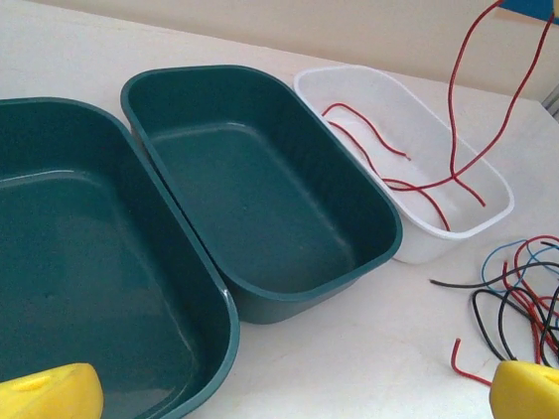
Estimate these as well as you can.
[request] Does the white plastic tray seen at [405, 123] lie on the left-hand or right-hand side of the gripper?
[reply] right
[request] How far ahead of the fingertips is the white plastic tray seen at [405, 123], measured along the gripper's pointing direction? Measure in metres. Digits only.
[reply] 0.422
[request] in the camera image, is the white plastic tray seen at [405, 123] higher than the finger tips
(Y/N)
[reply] Y
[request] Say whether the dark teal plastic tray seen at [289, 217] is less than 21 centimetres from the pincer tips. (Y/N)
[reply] N
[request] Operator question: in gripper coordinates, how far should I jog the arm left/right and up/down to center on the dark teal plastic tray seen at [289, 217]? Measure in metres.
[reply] 0.003 to the left, 0.070 down
